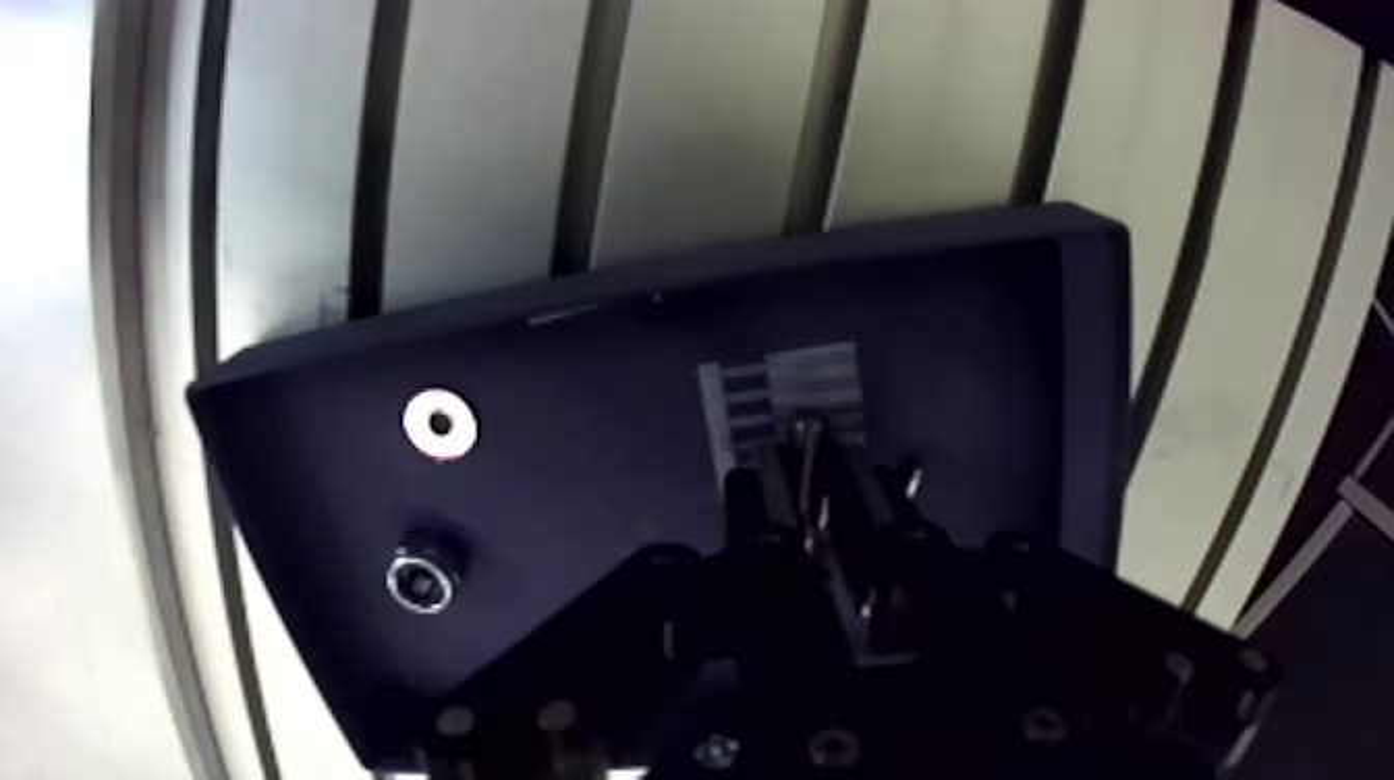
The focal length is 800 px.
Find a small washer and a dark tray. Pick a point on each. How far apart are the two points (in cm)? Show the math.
Small washer: at (438, 415), depth ≈ 18.7 cm
Dark tray: at (976, 295), depth ≈ 16.8 cm
Offset in the image plane ≈ 12.7 cm
Depth offset = 18.7 − 16.8 = 1.9 cm
Distance = √(offset in the image plane² + depth offset²) = √(12.7² + 1.9²) = 12.8 cm
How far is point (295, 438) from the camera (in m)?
0.189
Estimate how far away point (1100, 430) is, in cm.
15.2
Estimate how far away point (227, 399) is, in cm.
17.1
